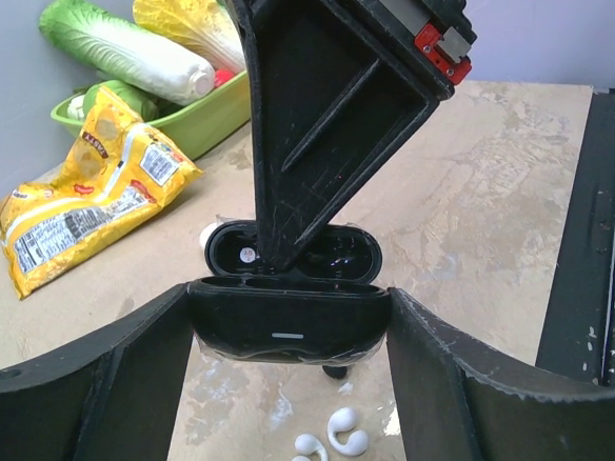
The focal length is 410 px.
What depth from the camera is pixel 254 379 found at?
299mm

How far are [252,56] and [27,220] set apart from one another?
44.5 cm

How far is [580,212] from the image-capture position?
0.368m

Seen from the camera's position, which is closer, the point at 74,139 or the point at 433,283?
the point at 433,283

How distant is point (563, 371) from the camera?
10.37 inches

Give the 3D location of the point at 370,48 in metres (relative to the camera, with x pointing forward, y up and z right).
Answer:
(0.126, 0.056, 0.019)

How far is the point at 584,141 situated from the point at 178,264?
1.501ft

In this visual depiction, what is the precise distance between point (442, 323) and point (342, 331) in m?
0.032

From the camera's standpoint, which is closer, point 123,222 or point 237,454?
point 237,454

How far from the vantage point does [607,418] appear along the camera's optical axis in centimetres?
4.3

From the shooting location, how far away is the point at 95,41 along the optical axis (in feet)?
1.805

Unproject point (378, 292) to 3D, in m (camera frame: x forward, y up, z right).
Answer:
(0.132, -0.020, 0.023)

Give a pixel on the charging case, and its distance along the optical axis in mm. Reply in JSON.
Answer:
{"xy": [284, 332], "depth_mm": 128}

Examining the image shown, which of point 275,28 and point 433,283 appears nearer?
point 275,28

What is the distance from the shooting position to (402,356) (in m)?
0.121

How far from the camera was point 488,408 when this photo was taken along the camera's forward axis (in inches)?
2.57

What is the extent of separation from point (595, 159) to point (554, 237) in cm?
13.9

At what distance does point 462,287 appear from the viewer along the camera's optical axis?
327 millimetres
